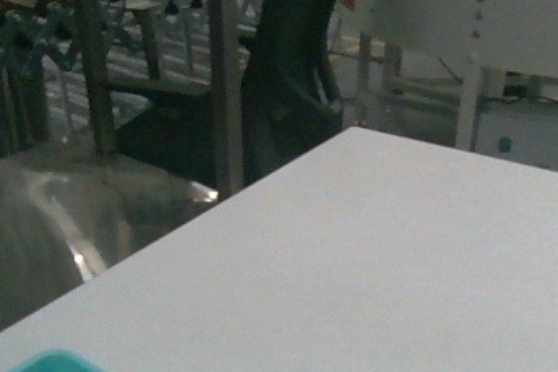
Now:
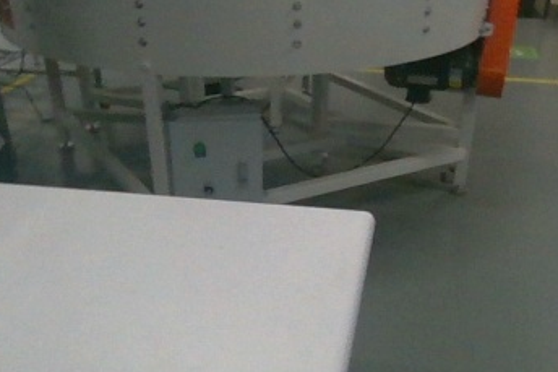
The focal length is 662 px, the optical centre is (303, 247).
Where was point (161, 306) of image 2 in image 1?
[546, 255]
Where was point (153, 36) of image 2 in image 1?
[488, 29]
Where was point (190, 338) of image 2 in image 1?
out of view
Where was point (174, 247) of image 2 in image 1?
[550, 211]
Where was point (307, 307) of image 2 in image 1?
out of view
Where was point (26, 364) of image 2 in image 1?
[437, 275]
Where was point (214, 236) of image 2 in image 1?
out of view
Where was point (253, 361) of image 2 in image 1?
out of view
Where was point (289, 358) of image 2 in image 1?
out of view
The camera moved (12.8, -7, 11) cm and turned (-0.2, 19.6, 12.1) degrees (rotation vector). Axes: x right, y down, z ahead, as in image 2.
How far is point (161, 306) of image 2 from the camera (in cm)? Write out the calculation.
In image 1: (546, 255)
Lens distortion: small
Corrected for the turn = (546, 255) rotated by (0.2, -19.6, -12.1) degrees = (307, 227)
Disparity in x = 307 − 161 = 146 px
Pixels from centre = 307 − 303 = 4 px
Depth = (focal length × move right − pixels from centre × move ahead) ÷ disparity = (662 × 12.8 − 4 × 11) ÷ 146 = (8473.6 − 44) ÷ 146 = 8429.6 ÷ 146 = 57.7 cm
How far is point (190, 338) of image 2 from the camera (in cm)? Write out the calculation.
In image 1: out of view, so can't triangulate
Depth ≈ 52.9 cm
